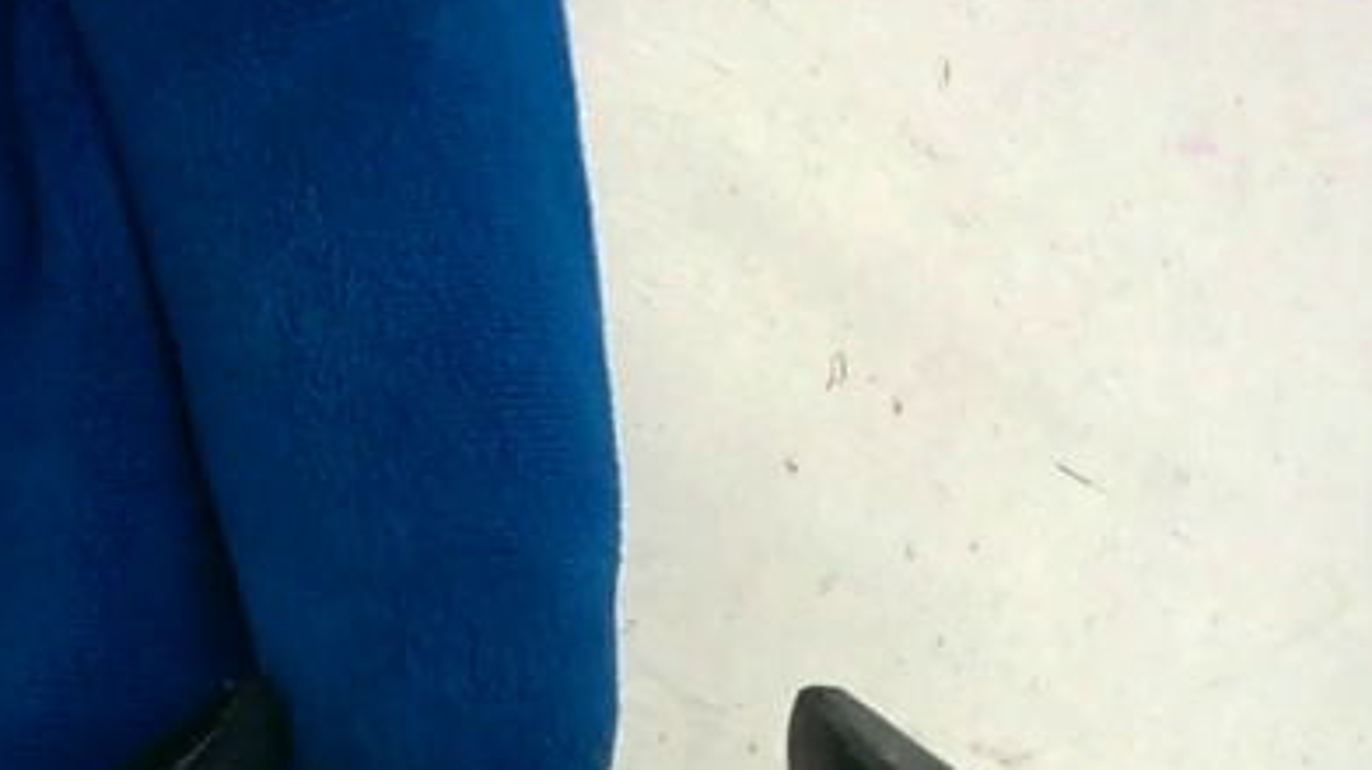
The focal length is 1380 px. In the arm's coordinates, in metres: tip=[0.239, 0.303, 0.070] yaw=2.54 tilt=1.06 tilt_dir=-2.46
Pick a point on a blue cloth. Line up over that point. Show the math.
Blue cloth: at (1, 257)
Spot straight below the gripper: (519, 722)
Offset right in the picture ≈ -0.054 m
Offset up in the picture ≈ 0.055 m
Picture right, in the arm's axes = (cos(yaw), sin(yaw)) = (cos(2.54), sin(2.54)) = (-0.824, 0.566)
Picture up, in the arm's axes = (-sin(yaw), cos(yaw)) = (-0.566, -0.824)
Move = offset right * picture right + offset up * picture up = -0.054 * (-0.824, 0.566) + 0.055 * (-0.566, -0.824) = (0.013, -0.076) m
Goal = tip + move = (0.239, 0.303) + (0.013, -0.076) = (0.252, 0.227) m
Length of the move = sqrt(0.013^2 + (-0.076)^2) = 0.077 m
Lined up already (within 0.02 m)? 0.077 >= 0.02, so no
